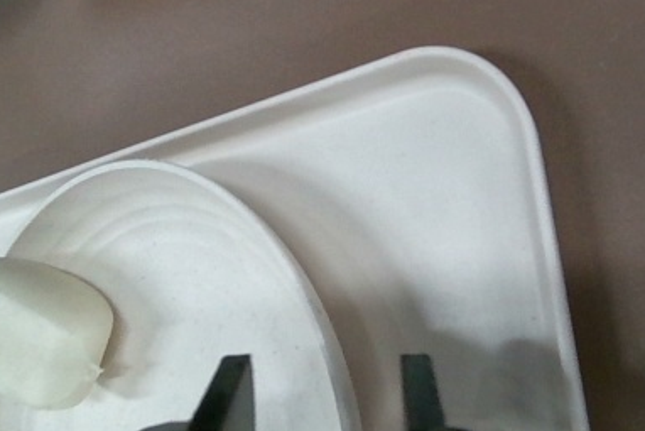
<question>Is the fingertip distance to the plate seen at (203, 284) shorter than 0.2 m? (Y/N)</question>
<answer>Y.</answer>
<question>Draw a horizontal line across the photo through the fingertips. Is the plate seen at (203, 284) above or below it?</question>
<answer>Above.</answer>
